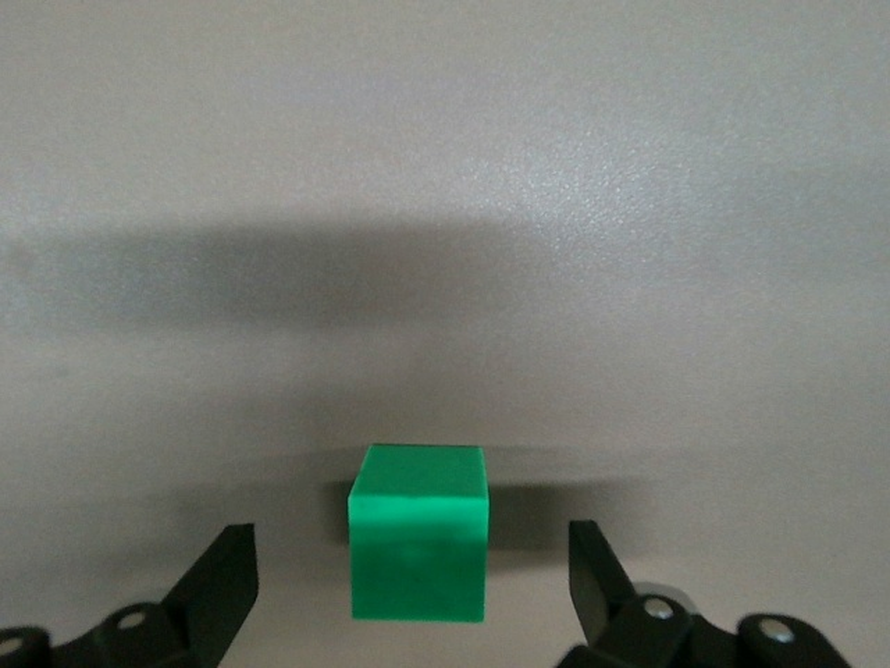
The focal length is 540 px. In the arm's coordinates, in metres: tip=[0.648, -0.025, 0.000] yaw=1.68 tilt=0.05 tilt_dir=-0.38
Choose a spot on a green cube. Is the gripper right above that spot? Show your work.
Green cube: at (420, 550)
Spot straight below the gripper: (412, 532)
Gap right in the image: about 0.004 m
Gap up in the image: about 0.011 m, after correcting for the viewing angle (in raw pixels, the point is below the landing spot)
Image right, in the arm's axes = (cos(yaw), sin(yaw)) = (cos(1.68), sin(1.68)) = (-0.109, 0.994)
Image up, in the arm's axes = (-sin(yaw), cos(yaw)) = (-0.994, -0.109)
Move = gap right * image right + gap up * image up = 0.004 * (-0.109, 0.994) + 0.011 * (-0.994, -0.109) = (-0.011, 0.003) m
New position = tip + move = (0.648, -0.025) + (-0.011, 0.003) = (0.637, -0.022) m
Distance to move = sqrt((-0.011)^2 + 0.003^2) = 0.011 m
Lined up (within 0.02 m)? 0.011 < 0.02, so yes
